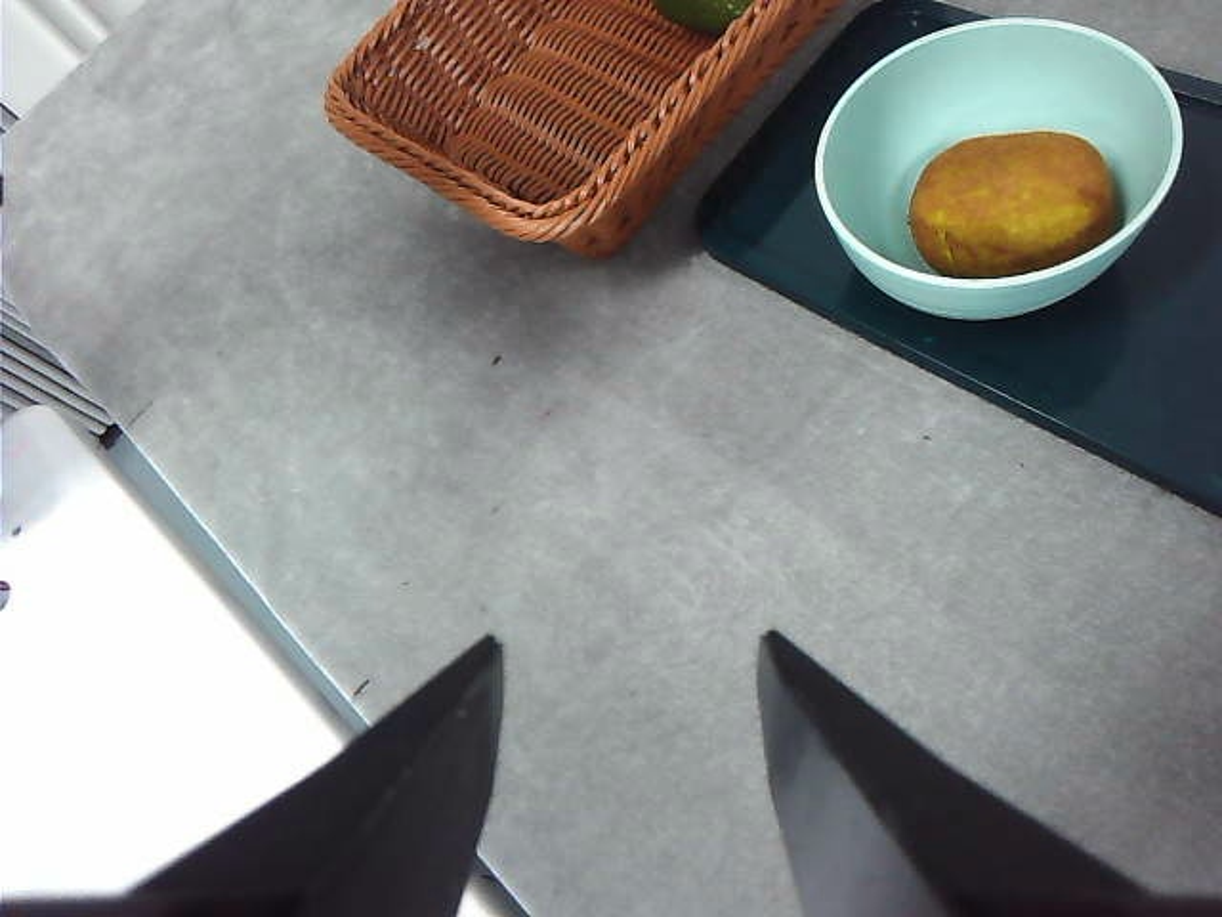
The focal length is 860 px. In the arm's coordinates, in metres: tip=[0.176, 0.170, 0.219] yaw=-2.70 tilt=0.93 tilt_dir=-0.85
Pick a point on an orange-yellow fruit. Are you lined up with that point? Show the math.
Orange-yellow fruit: at (1014, 203)
Where the gripper would land if lowered straight down: (829, 821)
Error right in the picture ~ 0.093 m
Error up in the picture ~ 0.192 m
Picture right, in the arm's axes = (cos(yaw), sin(yaw)) = (cos(-2.70), sin(-2.70)) = (-0.904, -0.427)
Picture up, in the arm's axes = (-sin(yaw), cos(yaw)) = (0.427, -0.904)
Move = error right * picture right + error up * picture up = 0.093 * (-0.904, -0.427) + 0.192 * (0.427, -0.904) = (-0.002, -0.213) m
Target = tip + move = (0.176, 0.170) + (-0.002, -0.213) = (0.174, -0.043) m
Length of the move = sqrt((-0.002)**2 + (-0.213)**2) = 0.213 m
Lined up (within 0.02 m)? 0.213 >= 0.02, so no
